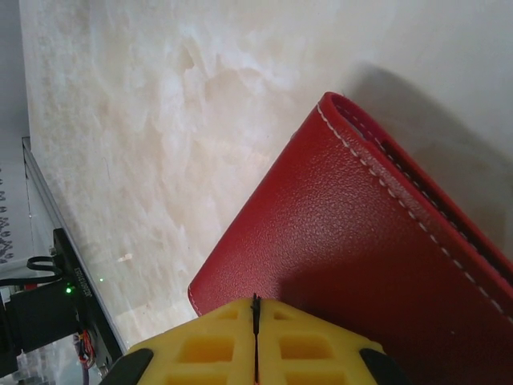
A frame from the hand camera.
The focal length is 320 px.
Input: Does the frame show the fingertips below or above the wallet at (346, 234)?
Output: below
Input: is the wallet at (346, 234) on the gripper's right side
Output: yes
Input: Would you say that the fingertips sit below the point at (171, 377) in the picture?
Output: no
